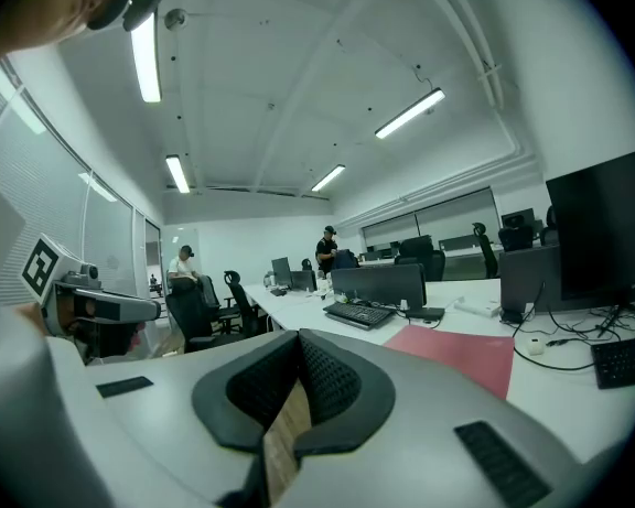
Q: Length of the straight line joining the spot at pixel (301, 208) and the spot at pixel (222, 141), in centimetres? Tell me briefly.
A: distance from the spot at pixel (301, 208) to the spot at pixel (222, 141) is roughly 308.6 cm
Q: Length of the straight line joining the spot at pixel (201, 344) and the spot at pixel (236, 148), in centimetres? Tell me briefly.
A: distance from the spot at pixel (201, 344) to the spot at pixel (236, 148) is roughly 343.1 cm
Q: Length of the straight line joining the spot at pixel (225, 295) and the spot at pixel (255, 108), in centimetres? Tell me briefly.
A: distance from the spot at pixel (225, 295) to the spot at pixel (255, 108) is roughly 393.8 cm
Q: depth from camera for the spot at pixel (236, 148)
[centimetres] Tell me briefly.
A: The distance from the camera to the spot at pixel (236, 148) is 277.6 cm.
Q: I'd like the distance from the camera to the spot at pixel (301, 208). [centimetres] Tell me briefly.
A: From the lens, the spot at pixel (301, 208) is about 520.7 cm away.
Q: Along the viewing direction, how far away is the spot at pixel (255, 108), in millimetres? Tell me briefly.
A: The depth of the spot at pixel (255, 108) is 1992 mm.
